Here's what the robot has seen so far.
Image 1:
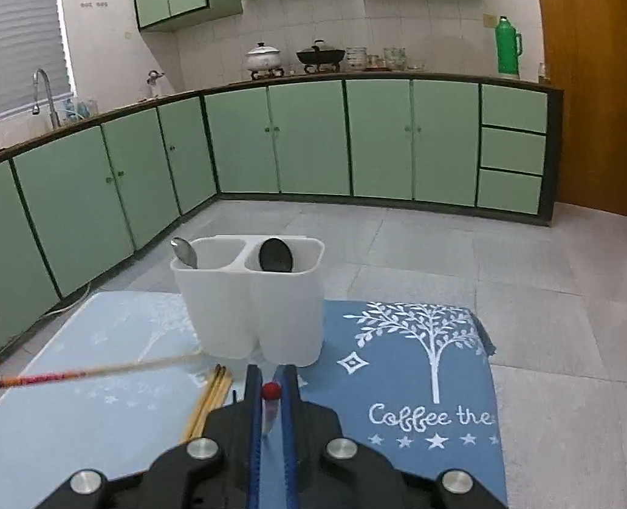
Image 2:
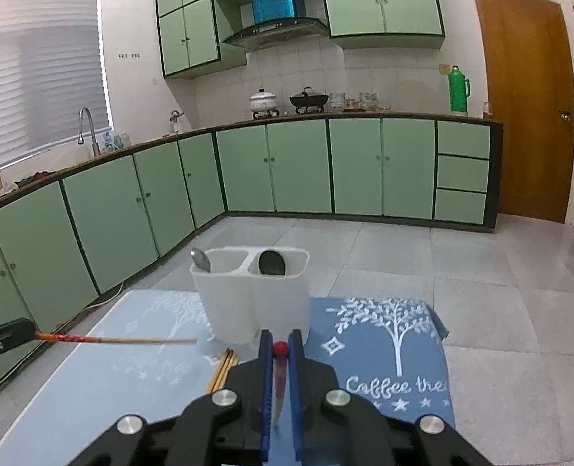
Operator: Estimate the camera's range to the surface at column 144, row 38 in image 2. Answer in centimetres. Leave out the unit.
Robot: 210.1
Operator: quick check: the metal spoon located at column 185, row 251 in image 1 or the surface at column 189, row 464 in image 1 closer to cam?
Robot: surface at column 189, row 464 in image 1
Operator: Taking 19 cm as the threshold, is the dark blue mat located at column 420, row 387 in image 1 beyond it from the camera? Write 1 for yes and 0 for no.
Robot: 1
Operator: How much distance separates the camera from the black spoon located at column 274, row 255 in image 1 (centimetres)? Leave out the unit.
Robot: 38.0
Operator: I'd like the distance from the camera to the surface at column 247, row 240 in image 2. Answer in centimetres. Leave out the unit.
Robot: 207.7
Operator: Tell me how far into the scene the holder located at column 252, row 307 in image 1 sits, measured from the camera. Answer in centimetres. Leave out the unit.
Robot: 36.8
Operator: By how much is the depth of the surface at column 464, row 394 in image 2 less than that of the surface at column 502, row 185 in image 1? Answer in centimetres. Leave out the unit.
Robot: 108.7
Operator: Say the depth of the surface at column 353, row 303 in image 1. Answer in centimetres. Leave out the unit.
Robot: 48.6
